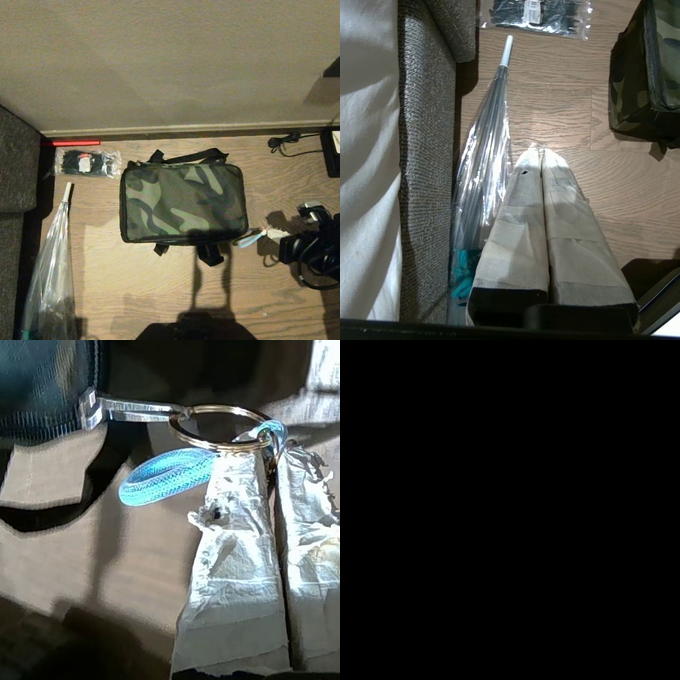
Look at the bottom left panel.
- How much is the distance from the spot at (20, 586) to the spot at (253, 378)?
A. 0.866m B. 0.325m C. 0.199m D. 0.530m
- B
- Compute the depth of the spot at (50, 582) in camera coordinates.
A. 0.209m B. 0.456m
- B
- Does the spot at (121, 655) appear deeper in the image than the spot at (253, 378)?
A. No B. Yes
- B
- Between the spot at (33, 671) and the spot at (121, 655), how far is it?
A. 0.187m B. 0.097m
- B
